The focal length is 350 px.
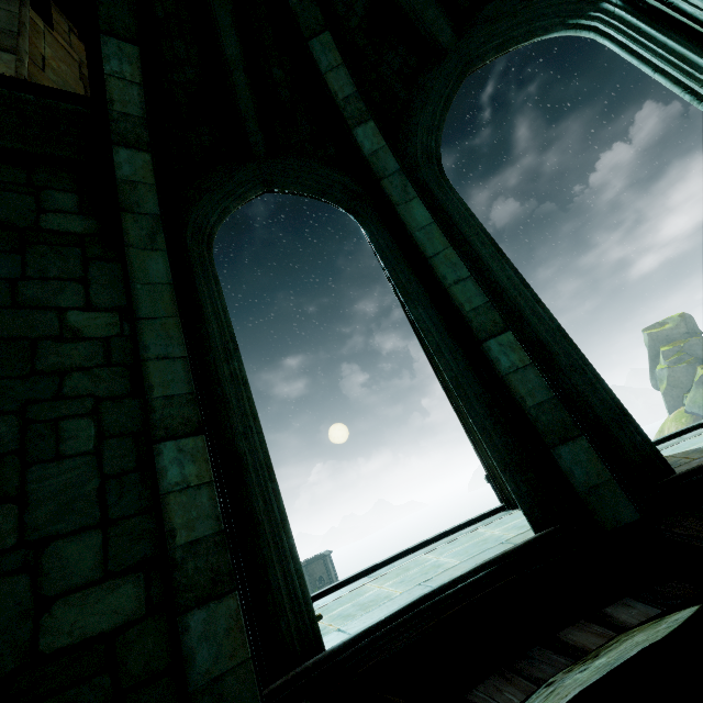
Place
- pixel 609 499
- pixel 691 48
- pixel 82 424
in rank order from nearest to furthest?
1. pixel 82 424
2. pixel 609 499
3. pixel 691 48

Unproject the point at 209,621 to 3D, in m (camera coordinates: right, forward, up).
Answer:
(-0.94, 2.32, -1.78)

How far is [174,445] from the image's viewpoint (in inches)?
111

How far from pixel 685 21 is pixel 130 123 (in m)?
5.84

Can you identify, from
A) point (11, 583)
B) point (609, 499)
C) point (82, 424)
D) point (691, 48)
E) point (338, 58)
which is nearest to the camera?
point (11, 583)

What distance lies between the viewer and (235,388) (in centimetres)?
365

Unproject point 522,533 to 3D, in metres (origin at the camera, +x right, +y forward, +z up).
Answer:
(1.92, 3.96, -2.05)

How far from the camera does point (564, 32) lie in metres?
4.34

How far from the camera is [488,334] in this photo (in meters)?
3.75

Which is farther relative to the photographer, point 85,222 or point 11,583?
point 85,222

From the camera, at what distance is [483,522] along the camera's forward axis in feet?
20.2

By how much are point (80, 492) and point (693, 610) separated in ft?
13.4

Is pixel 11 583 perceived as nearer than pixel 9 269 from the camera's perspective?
Yes

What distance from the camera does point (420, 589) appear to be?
3510 millimetres

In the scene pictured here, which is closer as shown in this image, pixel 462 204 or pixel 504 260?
pixel 504 260

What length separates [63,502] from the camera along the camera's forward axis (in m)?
2.38

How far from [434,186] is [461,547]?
496 cm

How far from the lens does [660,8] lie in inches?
138

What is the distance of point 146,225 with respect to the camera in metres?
3.85

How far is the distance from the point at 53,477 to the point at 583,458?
4.20 m

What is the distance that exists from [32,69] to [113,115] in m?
1.45

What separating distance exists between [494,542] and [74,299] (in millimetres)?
5107

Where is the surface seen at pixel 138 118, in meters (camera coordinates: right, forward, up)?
(-2.53, 4.18, 2.78)
